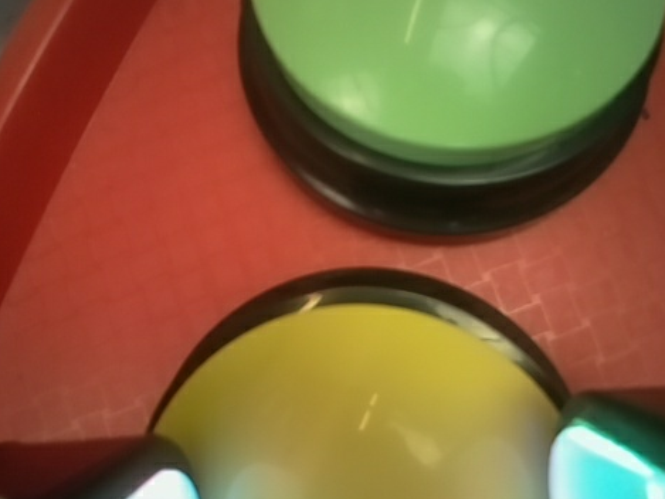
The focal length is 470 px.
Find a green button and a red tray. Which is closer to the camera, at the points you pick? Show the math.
Green button: pixel (437, 57), depth ≈ 6.9 cm
Red tray: pixel (125, 206), depth ≈ 9.9 cm
Depths: 6.9 < 9.9
Closer: green button
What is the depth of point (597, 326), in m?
0.098
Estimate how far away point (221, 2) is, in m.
0.102
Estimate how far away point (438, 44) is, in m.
0.069
